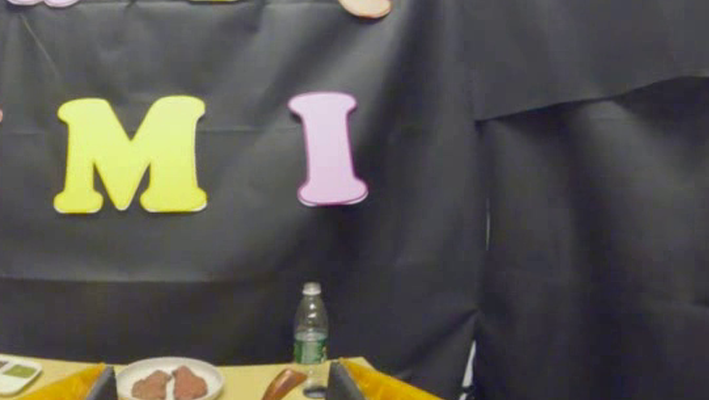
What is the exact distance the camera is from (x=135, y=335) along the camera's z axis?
0.834 meters

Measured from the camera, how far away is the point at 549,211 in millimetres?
969

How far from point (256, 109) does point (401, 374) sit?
0.897m

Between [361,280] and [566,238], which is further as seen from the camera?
[361,280]

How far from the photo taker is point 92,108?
0.831m

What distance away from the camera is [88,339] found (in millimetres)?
789

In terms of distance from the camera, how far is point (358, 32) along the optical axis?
1.100 metres

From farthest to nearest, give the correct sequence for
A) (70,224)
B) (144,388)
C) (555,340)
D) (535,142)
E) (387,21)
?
(387,21) > (535,142) > (555,340) > (70,224) > (144,388)

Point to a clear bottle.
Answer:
[307,339]

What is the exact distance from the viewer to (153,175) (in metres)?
0.886

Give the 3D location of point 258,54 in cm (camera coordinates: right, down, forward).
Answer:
(-22.1, -41.8, 100.0)

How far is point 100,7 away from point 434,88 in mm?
926

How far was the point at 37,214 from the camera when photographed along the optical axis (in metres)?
0.764

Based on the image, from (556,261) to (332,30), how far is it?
86.6cm

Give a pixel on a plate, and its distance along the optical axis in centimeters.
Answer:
(168, 384), 65.9 centimeters

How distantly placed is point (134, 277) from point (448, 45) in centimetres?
111.5

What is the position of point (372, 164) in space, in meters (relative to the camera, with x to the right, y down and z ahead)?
(0.049, -0.099, 1.072)

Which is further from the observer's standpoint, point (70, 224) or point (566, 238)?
point (566, 238)

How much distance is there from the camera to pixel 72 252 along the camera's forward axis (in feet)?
2.603
